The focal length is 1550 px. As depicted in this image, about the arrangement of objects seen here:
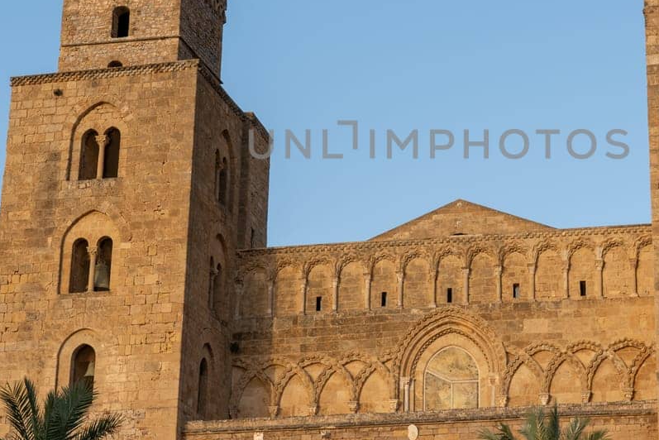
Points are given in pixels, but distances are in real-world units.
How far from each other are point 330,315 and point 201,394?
134 inches

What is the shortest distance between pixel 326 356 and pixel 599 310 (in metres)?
6.13

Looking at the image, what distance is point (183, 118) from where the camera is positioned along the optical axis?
33.6m

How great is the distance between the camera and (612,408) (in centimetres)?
2944

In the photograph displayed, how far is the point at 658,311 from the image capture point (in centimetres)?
2936

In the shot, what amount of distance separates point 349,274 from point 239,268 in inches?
105

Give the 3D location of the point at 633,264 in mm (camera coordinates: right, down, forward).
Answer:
(6515, 958, 32880)

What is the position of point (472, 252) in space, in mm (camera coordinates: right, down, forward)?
(3154, 724, 34071)

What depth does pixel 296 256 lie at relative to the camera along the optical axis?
35.4 metres

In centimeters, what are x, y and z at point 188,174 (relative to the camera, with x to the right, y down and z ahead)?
(-300, -98, 3312)

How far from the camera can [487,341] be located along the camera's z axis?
33336 mm

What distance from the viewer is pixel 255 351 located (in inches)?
1374

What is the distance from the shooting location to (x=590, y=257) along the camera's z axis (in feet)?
109

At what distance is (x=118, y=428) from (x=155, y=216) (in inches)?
178

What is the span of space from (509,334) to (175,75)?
921 centimetres

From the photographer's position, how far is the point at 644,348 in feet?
106

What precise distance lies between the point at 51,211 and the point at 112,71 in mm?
3381

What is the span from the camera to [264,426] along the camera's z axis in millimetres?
31148
